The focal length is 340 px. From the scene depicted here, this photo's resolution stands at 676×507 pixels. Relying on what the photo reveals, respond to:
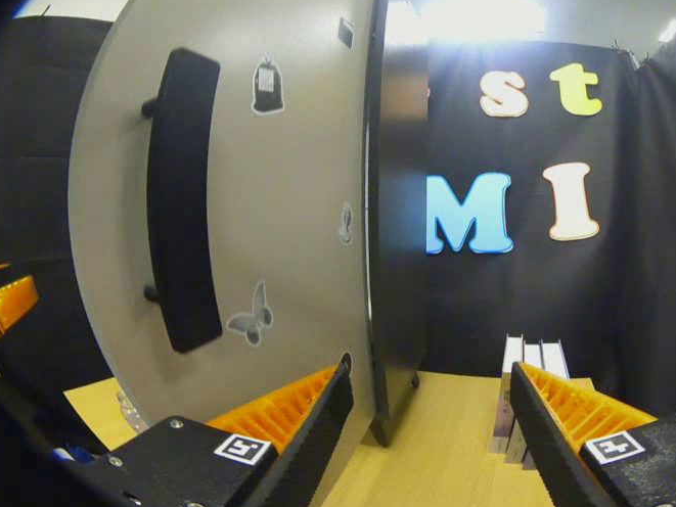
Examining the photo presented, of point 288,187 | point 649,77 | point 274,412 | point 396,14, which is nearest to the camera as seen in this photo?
point 274,412

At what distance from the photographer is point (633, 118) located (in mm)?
678

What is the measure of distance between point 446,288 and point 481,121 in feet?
2.219

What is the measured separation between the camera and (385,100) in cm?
39.4

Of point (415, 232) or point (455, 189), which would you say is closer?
point (415, 232)

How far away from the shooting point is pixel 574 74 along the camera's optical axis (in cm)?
81.8

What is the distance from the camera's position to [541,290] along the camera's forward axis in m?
0.803

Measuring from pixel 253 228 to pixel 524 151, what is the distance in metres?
0.999

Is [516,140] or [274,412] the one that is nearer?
[274,412]

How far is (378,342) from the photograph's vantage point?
1.442 feet

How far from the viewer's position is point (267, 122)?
0.745 ft

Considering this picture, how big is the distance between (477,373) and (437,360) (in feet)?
0.431

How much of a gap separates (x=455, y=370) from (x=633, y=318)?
0.561m

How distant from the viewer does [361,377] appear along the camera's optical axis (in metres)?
0.419

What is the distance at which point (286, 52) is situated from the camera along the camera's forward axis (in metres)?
0.226

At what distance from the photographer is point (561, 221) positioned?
0.798m

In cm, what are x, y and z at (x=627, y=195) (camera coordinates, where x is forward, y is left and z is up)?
(69.6, -88.0, 18.9)

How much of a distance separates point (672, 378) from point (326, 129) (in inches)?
36.84

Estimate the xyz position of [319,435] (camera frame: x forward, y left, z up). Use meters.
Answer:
(0.105, 0.012, -0.077)

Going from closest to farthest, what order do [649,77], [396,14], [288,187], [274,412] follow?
[274,412] → [288,187] → [396,14] → [649,77]

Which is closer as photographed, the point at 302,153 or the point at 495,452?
the point at 302,153

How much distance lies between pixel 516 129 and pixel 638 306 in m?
0.775

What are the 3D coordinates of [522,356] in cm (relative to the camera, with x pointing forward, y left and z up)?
(41.8, -26.7, -18.8)
